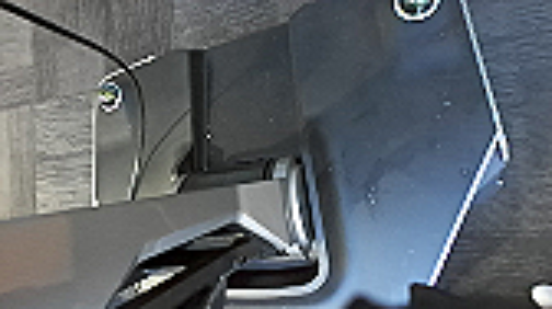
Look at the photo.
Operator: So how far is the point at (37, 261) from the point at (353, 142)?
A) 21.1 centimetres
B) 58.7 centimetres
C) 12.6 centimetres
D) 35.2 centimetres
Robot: D
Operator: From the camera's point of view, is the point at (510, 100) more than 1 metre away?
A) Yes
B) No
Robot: B
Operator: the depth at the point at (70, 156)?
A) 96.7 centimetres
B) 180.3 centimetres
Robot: A
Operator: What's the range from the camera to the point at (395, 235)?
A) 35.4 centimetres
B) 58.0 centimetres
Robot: A
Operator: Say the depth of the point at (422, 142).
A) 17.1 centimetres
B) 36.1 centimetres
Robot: B
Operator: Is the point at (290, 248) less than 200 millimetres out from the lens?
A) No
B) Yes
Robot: A
